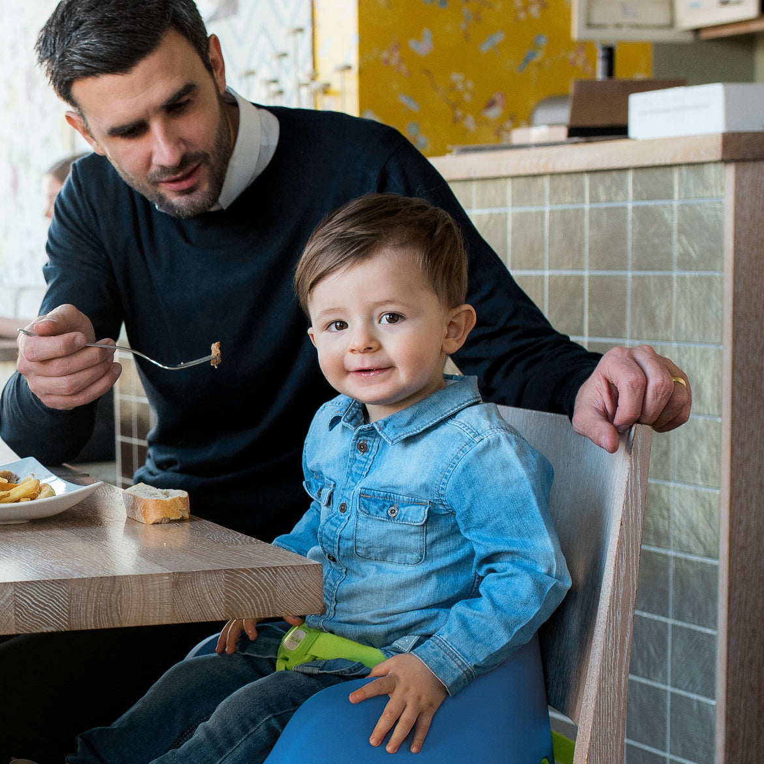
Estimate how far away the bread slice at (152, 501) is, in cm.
185.2
